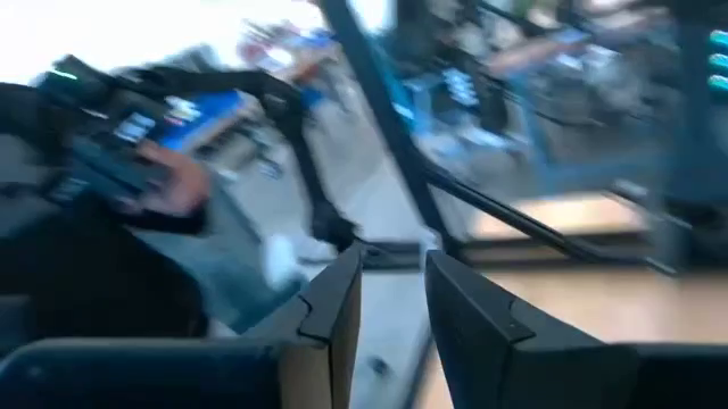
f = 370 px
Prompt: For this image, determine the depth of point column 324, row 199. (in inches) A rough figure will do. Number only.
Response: 32

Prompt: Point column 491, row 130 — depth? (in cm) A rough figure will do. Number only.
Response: 209

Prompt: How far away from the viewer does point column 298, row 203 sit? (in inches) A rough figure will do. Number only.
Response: 141

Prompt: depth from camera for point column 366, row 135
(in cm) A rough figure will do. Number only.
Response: 436

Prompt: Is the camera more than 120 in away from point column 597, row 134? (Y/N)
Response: N

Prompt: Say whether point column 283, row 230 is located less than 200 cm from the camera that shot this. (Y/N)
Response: N

